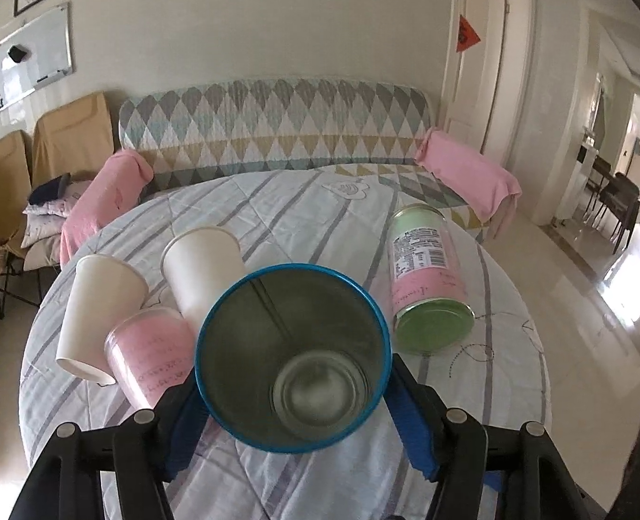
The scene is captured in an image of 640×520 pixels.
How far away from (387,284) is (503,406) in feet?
0.52

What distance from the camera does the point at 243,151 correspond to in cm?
118.4

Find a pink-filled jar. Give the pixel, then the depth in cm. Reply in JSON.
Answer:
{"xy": [149, 349], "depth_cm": 14.2}

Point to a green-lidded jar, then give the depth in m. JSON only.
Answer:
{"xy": [430, 293], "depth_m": 0.187}

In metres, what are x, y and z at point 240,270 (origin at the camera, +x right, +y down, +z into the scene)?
(-0.058, 0.007, 0.206)

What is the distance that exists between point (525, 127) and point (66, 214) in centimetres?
305.1

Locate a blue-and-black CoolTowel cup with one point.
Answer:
(293, 356)

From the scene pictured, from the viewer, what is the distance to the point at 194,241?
8.06 inches

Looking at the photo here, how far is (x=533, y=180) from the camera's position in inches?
75.08

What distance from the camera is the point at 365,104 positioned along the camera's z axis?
1269 mm

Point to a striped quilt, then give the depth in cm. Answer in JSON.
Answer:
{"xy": [305, 217], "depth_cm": 34.9}

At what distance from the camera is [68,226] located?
589 mm

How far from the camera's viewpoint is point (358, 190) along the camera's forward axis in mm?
418

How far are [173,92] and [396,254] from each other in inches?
51.74

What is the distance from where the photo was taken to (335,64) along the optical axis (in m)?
1.25

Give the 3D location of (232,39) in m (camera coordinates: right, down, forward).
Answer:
(-0.375, -1.034, 1.018)

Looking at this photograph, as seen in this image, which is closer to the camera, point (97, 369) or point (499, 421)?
point (97, 369)

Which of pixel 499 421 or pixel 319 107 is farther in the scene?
pixel 319 107

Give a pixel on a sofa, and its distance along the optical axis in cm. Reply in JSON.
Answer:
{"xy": [276, 118], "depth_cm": 117.4}

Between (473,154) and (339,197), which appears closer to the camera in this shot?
(339,197)

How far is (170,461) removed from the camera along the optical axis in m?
0.06

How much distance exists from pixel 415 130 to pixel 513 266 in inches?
39.38
